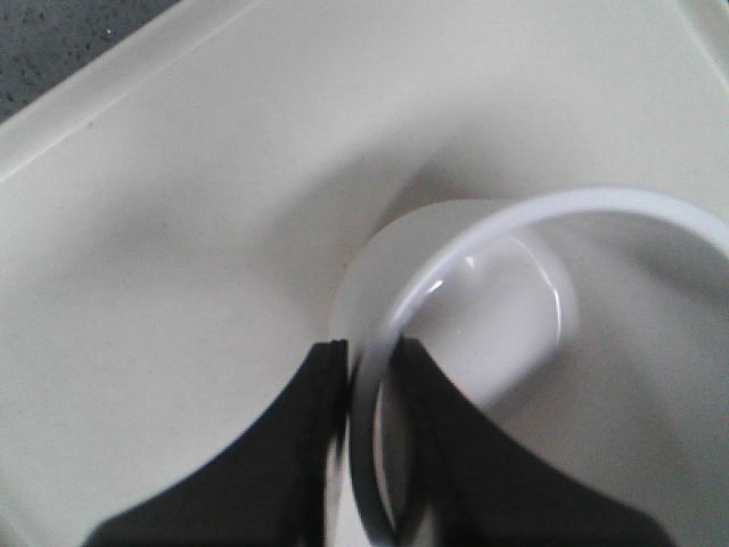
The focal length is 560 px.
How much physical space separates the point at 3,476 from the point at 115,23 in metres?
0.151

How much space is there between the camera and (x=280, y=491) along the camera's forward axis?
0.212ft

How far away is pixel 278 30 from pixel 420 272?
0.409ft

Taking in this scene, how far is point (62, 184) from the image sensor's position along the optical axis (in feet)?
0.595

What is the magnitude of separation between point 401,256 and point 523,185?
0.188ft

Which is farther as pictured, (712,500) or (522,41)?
(522,41)

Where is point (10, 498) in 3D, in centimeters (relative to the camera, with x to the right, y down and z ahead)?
(-11.3, 8.0, 17.9)

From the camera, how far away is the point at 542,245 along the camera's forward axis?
18.2 centimetres

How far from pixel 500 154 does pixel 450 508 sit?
5.96 inches

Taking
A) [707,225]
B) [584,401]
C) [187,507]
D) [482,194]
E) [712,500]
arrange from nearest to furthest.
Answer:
[187,507]
[707,225]
[712,500]
[584,401]
[482,194]

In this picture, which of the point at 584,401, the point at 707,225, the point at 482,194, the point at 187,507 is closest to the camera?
the point at 187,507

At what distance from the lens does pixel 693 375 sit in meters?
0.146

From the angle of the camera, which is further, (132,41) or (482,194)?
(482,194)

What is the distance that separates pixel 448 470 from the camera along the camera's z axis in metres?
0.071

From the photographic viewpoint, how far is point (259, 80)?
0.189m

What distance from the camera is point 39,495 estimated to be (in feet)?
0.592

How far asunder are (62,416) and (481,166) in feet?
0.533

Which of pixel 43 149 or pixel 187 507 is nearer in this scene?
pixel 187 507

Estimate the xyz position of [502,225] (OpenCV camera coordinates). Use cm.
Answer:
(2.5, -0.4, 10.1)

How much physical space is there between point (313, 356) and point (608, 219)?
0.241ft

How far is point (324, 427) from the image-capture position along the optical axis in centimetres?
8.4

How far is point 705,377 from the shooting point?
143mm

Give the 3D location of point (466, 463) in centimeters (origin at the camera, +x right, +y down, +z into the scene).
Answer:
(1.3, 2.8, 7.2)
